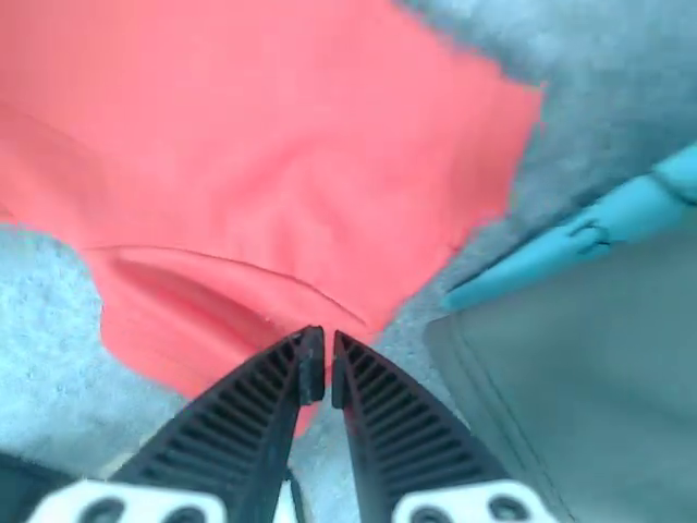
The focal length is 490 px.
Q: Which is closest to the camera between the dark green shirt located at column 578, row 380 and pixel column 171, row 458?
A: Pixel column 171, row 458 is nearer the lens.
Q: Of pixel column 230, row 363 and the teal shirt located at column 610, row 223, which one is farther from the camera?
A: Pixel column 230, row 363 is deeper.
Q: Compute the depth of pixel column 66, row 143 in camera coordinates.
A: Roughly 208 mm.
